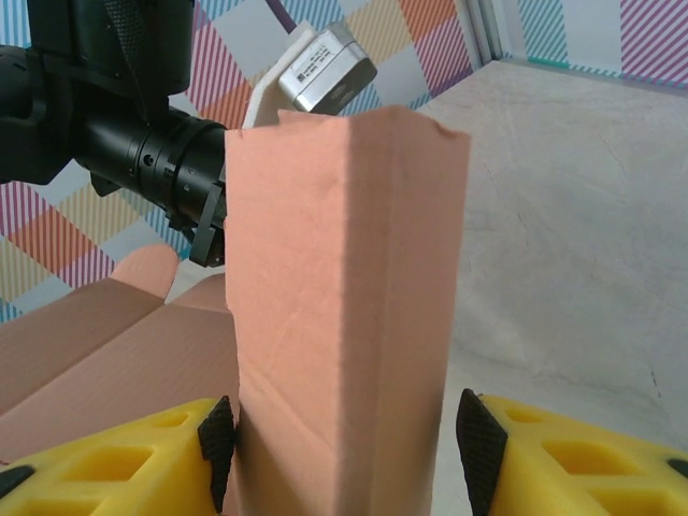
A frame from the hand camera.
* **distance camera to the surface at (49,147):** 235 mm.
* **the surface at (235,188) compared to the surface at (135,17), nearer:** The surface at (235,188).
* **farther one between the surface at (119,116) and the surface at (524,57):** The surface at (524,57).
